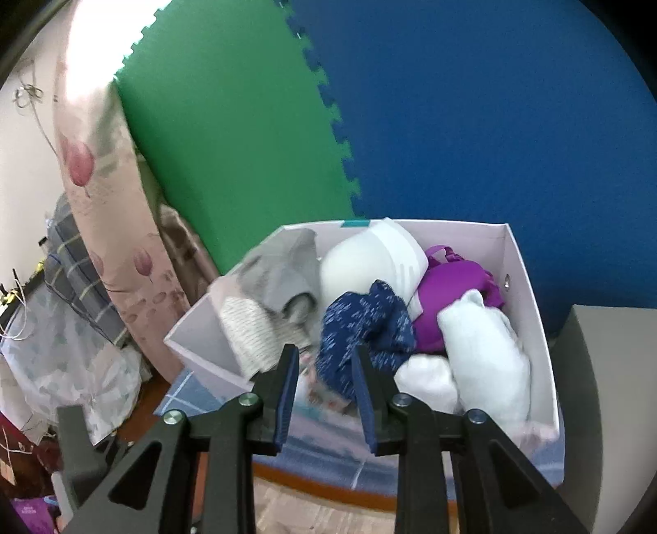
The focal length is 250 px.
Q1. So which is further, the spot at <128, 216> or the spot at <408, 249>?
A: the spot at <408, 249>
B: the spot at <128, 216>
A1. B

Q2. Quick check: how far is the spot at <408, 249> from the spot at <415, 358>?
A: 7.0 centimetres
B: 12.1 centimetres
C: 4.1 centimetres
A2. B

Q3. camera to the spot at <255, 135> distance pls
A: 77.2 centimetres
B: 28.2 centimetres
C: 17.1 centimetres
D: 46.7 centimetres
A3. D

